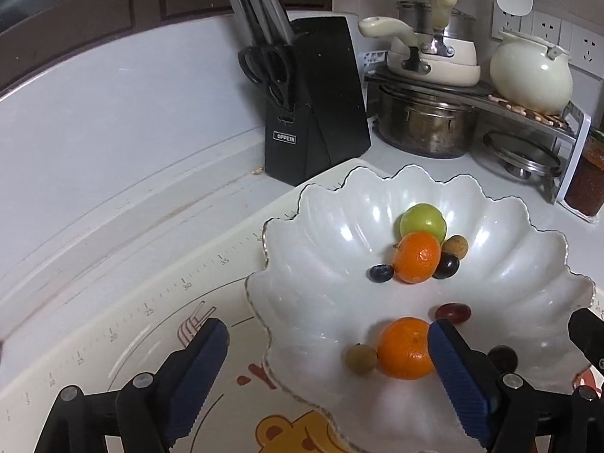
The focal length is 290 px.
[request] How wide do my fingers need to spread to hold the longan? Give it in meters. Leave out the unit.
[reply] 0.023
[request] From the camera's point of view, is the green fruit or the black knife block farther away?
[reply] black knife block
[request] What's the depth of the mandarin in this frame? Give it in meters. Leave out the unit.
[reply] 0.241
